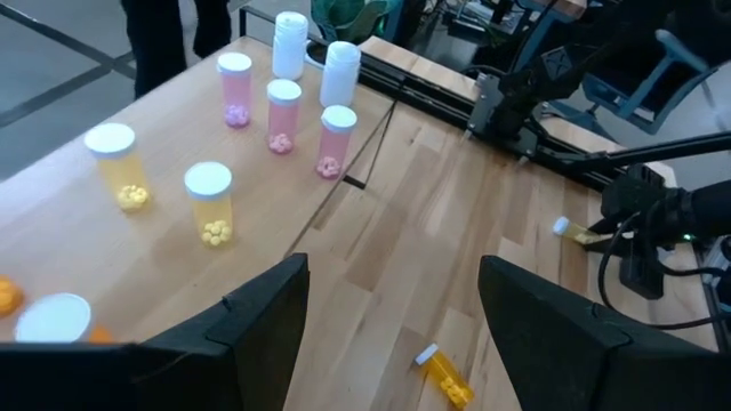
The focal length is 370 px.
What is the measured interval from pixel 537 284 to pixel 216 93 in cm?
35.7

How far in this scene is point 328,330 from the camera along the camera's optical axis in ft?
1.283

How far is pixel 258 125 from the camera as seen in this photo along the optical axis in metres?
0.341

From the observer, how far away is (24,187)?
0.255 m

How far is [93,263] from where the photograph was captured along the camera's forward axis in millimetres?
233

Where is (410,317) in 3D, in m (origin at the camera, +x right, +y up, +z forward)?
(0.048, -0.124, 0.420)

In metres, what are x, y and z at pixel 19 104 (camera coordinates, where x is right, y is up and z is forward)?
(-1.419, 0.426, 1.495)

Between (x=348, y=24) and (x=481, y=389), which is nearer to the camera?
(x=481, y=389)

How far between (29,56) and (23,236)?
2078mm

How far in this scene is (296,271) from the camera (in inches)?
3.59

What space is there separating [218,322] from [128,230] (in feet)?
0.764

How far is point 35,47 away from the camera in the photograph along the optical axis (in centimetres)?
171.5

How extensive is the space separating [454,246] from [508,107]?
278 millimetres

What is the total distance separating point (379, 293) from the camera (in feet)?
1.410

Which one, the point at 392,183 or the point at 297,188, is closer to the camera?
the point at 297,188

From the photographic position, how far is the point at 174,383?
1.60 inches

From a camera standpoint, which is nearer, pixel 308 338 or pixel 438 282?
pixel 308 338
